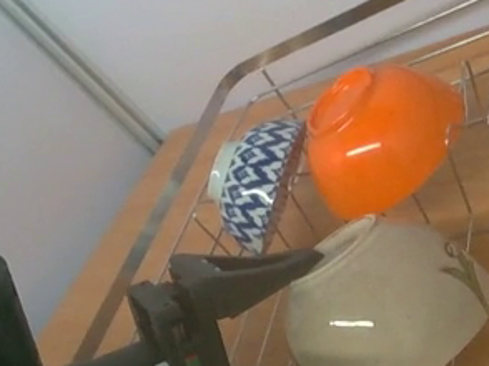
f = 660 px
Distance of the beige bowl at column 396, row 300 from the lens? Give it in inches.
11.9
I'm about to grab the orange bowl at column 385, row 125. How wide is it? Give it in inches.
4.0
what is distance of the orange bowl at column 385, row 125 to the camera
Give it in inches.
15.6
